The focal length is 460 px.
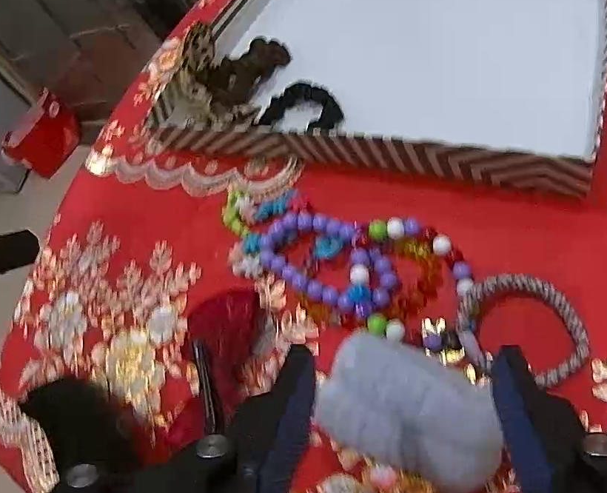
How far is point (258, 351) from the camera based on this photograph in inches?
9.97

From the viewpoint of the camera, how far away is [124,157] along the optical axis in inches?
16.17

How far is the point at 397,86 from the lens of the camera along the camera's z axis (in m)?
0.293

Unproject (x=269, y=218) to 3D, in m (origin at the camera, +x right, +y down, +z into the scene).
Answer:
(-0.022, -0.018, 0.290)

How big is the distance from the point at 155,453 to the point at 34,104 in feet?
8.850

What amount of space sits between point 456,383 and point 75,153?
8.449 feet

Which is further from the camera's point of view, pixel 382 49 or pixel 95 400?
pixel 382 49

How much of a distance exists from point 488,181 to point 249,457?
0.198 meters

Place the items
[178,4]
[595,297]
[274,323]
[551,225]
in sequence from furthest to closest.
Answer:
1. [178,4]
2. [274,323]
3. [551,225]
4. [595,297]

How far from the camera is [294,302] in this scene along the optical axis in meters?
0.256

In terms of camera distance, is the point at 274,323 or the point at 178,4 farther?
the point at 178,4

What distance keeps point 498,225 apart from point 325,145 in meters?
0.109

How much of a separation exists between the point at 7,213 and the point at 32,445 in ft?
8.991

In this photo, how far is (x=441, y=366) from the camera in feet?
0.561

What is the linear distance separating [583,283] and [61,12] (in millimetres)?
1866

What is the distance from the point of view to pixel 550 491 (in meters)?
0.057

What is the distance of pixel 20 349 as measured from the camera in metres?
0.368

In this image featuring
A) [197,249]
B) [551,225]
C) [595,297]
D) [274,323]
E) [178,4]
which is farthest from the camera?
[178,4]

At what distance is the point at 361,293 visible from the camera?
0.722ft

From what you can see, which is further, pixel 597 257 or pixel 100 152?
pixel 100 152

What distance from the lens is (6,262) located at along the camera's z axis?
201 millimetres

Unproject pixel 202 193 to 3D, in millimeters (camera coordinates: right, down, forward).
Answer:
(-76, -38, 333)

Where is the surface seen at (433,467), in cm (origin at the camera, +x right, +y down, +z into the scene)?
(4.6, 8.5, 15.5)
